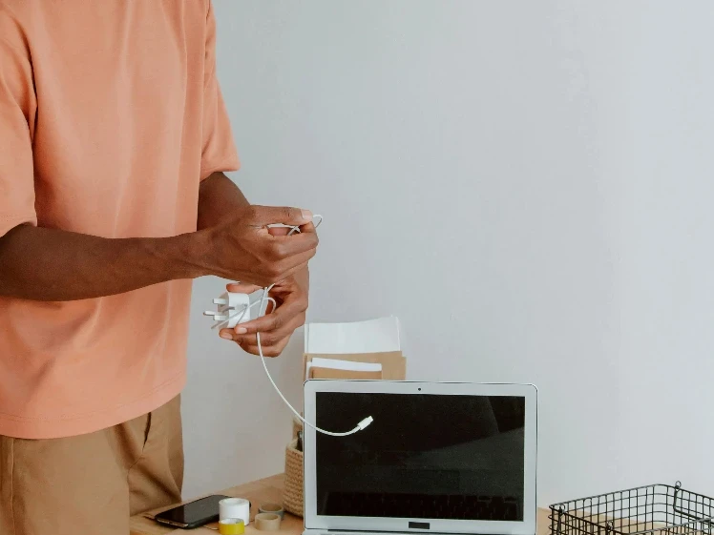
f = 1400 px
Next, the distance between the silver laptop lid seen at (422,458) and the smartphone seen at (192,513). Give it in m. 0.342m
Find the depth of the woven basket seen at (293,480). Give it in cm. 208.1cm
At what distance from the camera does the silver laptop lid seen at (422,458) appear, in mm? 1992mm
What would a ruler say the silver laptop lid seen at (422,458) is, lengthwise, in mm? 330mm
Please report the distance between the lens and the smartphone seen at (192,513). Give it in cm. 202.3cm
